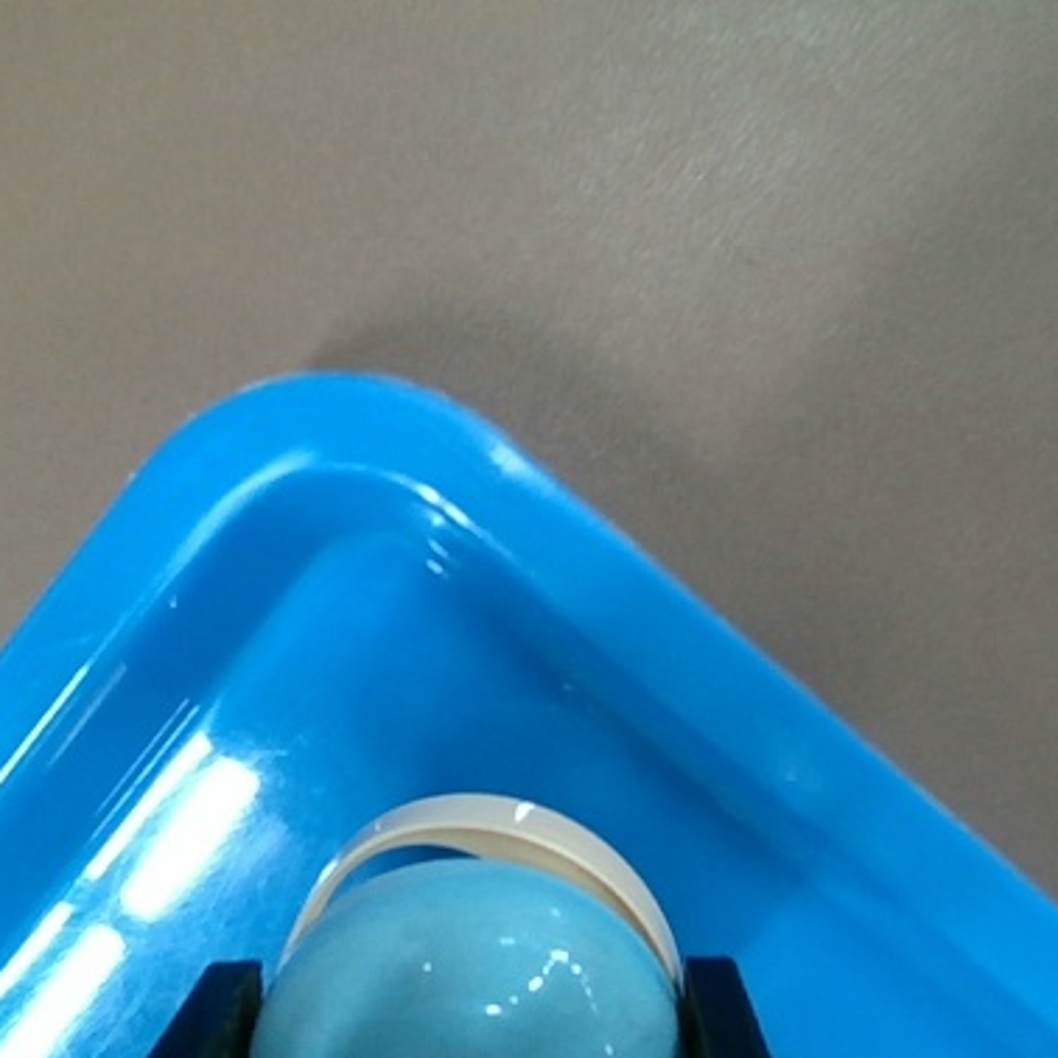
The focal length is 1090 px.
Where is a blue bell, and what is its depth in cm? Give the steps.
Position in the image: (463, 1028)
Opposite edges: (256, 1035), (681, 1035)
Apparent size = 681 − 256 = 425 px
Actual size ≈ 5.3 cm
Distance = focal length × actual size ÷ apparent size = 1090 × 5.3 ÷ 425 = 13.6 cm
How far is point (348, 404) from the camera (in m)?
0.152
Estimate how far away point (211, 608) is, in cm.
16.8
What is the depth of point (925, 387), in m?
0.180
